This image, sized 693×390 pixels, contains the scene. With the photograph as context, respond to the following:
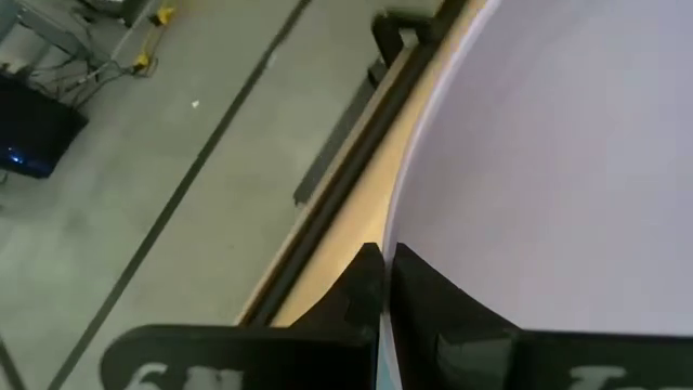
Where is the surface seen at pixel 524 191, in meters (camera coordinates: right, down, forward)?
(0.058, -0.003, 0.116)

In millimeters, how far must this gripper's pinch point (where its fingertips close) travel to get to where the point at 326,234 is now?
252

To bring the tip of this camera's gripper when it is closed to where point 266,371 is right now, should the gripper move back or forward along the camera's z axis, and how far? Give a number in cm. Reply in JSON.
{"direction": "back", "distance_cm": 7.4}

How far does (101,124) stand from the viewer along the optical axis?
2444 mm

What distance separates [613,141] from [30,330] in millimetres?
2943

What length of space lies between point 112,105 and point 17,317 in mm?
1489

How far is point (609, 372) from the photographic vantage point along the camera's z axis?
35 mm

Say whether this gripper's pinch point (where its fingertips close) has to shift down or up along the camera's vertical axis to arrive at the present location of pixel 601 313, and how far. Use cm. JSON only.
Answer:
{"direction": "down", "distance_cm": 2.3}

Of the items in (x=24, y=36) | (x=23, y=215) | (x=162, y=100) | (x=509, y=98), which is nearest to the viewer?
(x=509, y=98)

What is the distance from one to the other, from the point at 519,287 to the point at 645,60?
82mm

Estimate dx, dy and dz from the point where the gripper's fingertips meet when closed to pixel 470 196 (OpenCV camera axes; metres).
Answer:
(0.028, -0.020, 0.001)

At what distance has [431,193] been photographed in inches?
4.15

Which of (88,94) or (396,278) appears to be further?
(88,94)

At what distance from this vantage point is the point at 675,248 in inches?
4.91

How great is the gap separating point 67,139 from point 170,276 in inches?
62.68

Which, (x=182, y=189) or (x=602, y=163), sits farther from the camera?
(x=182, y=189)

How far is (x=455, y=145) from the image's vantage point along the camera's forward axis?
0.103 m

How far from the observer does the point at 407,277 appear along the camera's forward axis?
0.259ft

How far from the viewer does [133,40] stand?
262.7cm

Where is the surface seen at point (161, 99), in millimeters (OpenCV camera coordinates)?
(-1212, -644, 2248)

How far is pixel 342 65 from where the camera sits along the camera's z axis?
1.765 m

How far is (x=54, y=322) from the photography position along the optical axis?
2028mm

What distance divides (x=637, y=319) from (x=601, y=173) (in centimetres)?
5.7

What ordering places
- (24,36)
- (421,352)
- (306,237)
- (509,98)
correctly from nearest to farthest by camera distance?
(421,352) < (509,98) < (306,237) < (24,36)

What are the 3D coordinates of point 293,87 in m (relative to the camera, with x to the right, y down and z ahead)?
(-0.292, -0.587, 1.841)

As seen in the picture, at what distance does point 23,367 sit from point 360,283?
2.908 m
